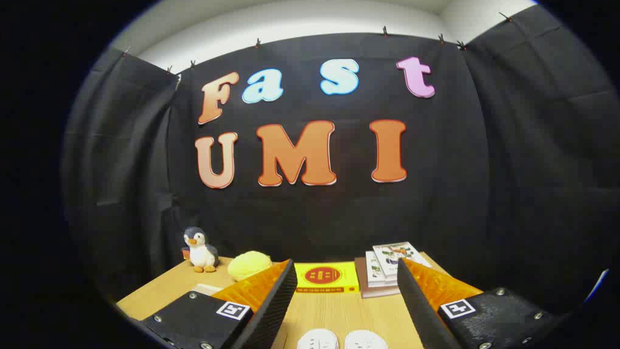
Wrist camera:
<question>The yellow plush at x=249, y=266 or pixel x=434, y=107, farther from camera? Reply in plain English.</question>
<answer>My answer is pixel x=434, y=107.</answer>
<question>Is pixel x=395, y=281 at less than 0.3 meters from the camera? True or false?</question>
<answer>false</answer>
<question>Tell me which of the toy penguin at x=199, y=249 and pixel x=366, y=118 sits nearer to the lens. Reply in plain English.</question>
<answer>The toy penguin at x=199, y=249 sits closer.</answer>
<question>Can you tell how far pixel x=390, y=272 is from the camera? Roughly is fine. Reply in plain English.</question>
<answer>Pixel x=390, y=272 sits about 0.50 meters away.</answer>
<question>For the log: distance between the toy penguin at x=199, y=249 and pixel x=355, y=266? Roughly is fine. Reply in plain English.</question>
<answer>Straight line: 0.67 meters.</answer>
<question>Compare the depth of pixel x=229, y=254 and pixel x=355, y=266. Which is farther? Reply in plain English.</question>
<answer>It's pixel x=229, y=254.</answer>
